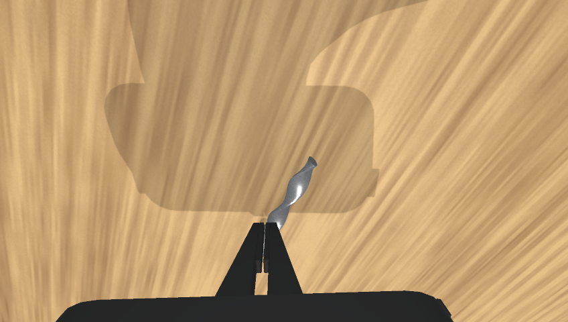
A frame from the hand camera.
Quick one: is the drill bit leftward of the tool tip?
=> nope
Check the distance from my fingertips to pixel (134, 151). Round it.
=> 7 cm
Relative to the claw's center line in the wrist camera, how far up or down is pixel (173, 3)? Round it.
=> up: 10 cm
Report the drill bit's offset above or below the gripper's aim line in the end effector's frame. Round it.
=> up: 2 cm
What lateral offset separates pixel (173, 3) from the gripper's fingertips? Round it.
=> left: 3 cm
